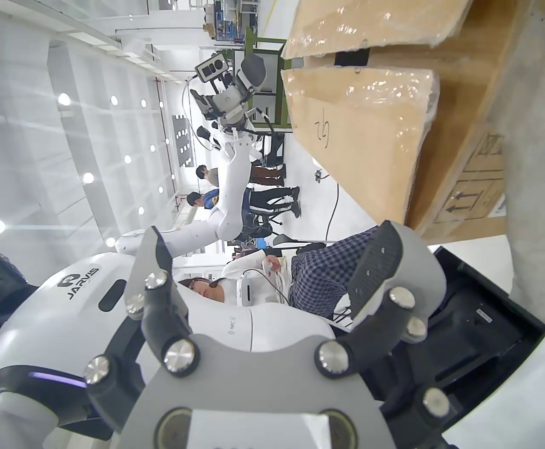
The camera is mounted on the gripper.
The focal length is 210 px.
<question>Range to the point at (x=319, y=209) (centimeters)?</question>
<answer>Approx. 221.1 cm</answer>
<question>So how far away from us is the point at (x=129, y=260) in this picture (centimeters)?</question>
<answer>Approx. 43.0 cm</answer>
<question>Could you estimate how far the point at (x=184, y=152) is from the camera (centimeters)?</question>
<answer>Approx. 656.1 cm</answer>
<question>Where along the depth axis is the point at (x=111, y=275), counting from the camera (centimeters)?</question>
<answer>Approx. 36.8 cm</answer>
<question>How far is the point at (x=56, y=288) from me, looking through this camera (centimeters)?</question>
<answer>Approx. 31.6 cm</answer>
<question>At what distance from the camera does the point at (x=359, y=294) appear (centimeters)?</question>
<answer>Approx. 8.5 cm</answer>
<question>how far away is the point at (x=319, y=209) from the point at (x=56, y=288)
In centimeters, please.</question>
<answer>Approx. 212.6 cm</answer>
<question>Distance from the point at (x=184, y=152) to the point at (x=359, y=294) (centimeters)?</question>
<answer>Approx. 727.0 cm</answer>
